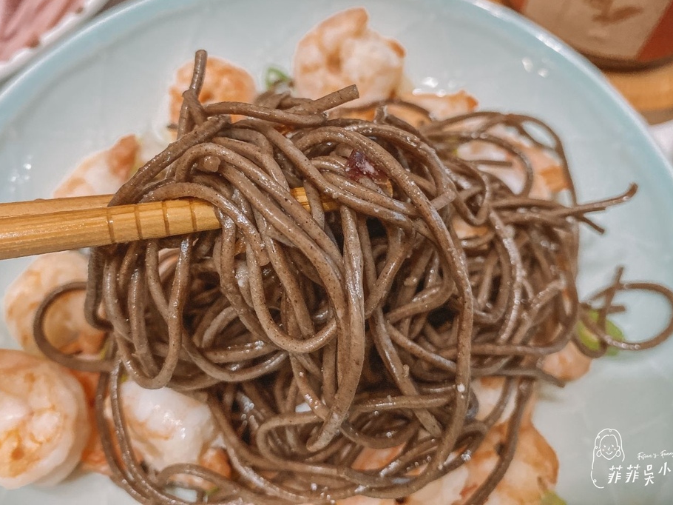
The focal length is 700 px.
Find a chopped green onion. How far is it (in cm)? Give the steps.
Pixel: (594, 338)
Edges: (577, 325), (621, 340)
Span in pixels = √((621 - 577)² + (340 - 325)²) = 46 px
Actual span ≈ 1.3 cm
Depth = focal length · actual span / span in pixels = 700 · 1.3 / 46 = 19.8 cm
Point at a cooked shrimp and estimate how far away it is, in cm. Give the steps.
Pixel: (29, 418)
Edges: (13, 350), (42, 483)
Span in pixels = √((42 - 13)² + (483 - 350)²) = 136 px
Actual span ≈ 3.5 cm
Depth = focal length · actual span / span in pixels = 700 · 3.5 / 136 = 18.0 cm
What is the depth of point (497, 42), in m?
0.232
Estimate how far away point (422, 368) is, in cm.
18.3
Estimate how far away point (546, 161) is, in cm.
22.1
